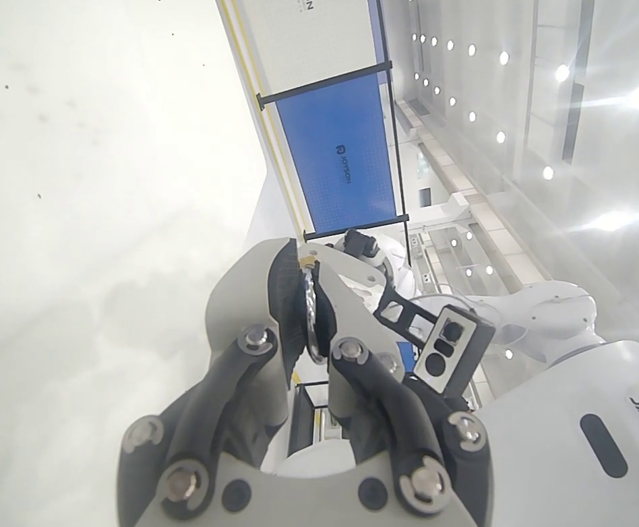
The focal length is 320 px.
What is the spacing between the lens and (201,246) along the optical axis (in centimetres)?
37.8

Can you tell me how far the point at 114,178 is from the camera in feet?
0.82

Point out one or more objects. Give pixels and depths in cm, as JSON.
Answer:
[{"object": "steel shackle", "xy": [311, 315], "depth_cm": 12.2}]

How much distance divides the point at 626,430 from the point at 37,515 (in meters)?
0.52

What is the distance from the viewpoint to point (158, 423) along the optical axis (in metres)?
0.07

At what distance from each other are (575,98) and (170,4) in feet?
17.92

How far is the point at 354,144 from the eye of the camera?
311.3 centimetres

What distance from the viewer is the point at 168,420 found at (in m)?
0.07

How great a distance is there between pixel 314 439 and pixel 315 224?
2176mm

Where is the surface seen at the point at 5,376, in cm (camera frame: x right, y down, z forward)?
(-16.2, 5.8, 15.3)

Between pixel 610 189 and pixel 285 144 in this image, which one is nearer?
pixel 285 144

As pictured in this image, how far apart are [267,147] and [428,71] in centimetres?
601.4

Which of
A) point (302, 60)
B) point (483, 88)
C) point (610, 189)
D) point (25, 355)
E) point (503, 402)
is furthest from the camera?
point (483, 88)

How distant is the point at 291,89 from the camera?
9.496ft

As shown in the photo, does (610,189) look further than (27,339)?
Yes

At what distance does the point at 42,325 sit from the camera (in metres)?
0.18

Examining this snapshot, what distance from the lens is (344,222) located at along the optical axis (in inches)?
141.76

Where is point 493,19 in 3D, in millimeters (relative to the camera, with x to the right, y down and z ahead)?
(2874, -4033, 5204)
